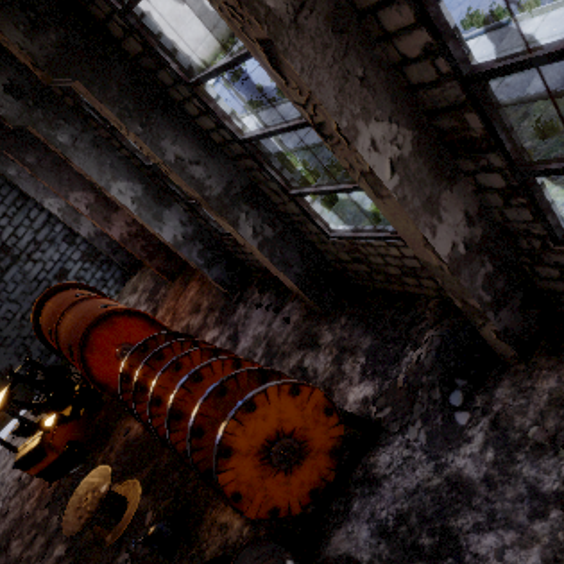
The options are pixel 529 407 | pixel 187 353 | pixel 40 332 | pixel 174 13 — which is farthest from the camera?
pixel 174 13

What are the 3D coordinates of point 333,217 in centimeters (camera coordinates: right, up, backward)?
(138, 147, -1483)

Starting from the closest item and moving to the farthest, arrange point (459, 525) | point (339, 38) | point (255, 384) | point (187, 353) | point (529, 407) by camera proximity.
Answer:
point (339, 38) → point (459, 525) → point (529, 407) → point (255, 384) → point (187, 353)

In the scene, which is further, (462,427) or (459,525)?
(462,427)

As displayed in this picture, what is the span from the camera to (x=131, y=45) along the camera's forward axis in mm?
8803

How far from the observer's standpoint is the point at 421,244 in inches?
242

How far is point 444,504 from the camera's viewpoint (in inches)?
254

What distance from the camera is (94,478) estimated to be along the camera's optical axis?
12.1 m

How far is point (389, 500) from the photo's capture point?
23.2ft

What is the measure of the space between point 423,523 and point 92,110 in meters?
10.1

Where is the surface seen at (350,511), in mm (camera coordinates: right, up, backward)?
(937, -3164, -7398)

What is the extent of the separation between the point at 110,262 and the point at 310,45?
1855cm

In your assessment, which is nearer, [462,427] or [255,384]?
[462,427]

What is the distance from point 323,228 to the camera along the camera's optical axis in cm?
985

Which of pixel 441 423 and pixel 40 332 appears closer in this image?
pixel 441 423

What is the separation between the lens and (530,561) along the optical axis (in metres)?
5.22

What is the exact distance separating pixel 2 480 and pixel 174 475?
400 inches

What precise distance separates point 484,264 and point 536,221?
0.74 metres

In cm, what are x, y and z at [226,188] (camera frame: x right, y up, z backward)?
(-80, 136, -978)

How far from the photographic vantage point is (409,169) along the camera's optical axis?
5.80 m

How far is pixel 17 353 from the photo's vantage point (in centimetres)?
2121

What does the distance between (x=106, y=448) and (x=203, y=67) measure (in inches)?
1299

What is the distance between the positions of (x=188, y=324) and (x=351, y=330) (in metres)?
6.80
